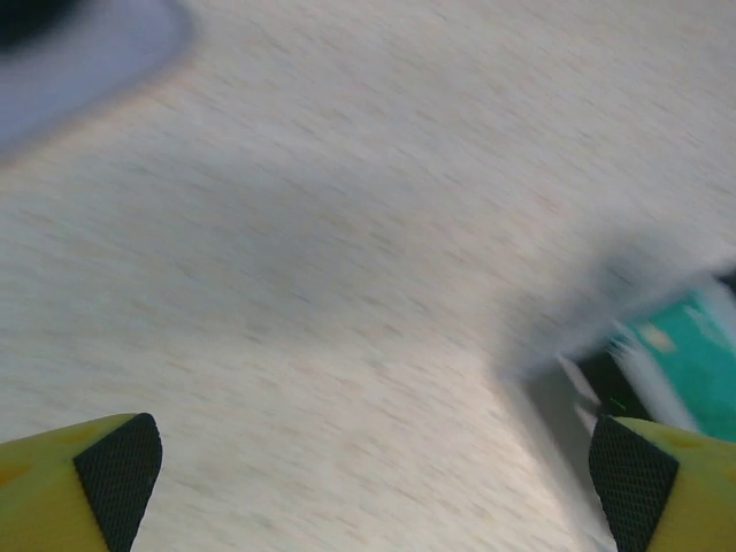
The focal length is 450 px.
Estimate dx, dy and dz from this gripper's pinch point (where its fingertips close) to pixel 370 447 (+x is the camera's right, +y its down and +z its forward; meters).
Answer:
(0.000, 0.052, 0.129)

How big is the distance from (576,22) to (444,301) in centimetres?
26.2

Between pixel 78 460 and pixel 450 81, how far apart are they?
30.3 centimetres

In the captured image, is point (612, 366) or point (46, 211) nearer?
point (612, 366)

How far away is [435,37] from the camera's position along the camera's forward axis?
0.315 meters

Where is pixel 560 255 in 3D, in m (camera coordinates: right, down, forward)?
(0.120, -0.012, 0.278)

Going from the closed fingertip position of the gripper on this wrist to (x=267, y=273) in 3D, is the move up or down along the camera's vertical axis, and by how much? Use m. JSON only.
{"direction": "up", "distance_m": 0.035}

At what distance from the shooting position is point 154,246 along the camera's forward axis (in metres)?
0.234

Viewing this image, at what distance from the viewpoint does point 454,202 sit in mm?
275

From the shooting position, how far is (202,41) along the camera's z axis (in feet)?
0.912

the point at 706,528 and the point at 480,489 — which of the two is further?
the point at 480,489

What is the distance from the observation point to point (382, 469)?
0.220 metres

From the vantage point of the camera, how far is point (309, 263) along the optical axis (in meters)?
0.246

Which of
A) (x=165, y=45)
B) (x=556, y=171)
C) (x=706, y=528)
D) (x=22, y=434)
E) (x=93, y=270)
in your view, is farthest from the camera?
(x=556, y=171)

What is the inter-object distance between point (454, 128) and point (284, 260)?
0.144 meters

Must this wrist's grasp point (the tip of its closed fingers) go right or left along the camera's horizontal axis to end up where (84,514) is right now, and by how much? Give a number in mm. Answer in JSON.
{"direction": "left", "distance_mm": 47}

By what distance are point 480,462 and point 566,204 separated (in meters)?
0.171

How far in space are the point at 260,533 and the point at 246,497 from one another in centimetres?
1.7

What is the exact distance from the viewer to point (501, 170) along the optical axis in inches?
11.39

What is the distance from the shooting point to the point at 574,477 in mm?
233

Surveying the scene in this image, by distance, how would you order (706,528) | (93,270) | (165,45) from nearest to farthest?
(706,528) → (93,270) → (165,45)

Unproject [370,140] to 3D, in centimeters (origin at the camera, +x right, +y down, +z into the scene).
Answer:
(0.2, -8.4, 27.8)

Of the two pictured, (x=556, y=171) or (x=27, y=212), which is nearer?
(x=27, y=212)

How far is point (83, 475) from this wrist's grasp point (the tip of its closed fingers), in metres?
0.052

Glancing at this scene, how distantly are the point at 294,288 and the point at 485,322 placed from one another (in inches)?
4.29

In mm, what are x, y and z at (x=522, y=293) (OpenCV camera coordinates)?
(92, 11, 265)

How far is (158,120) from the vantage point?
25.6cm
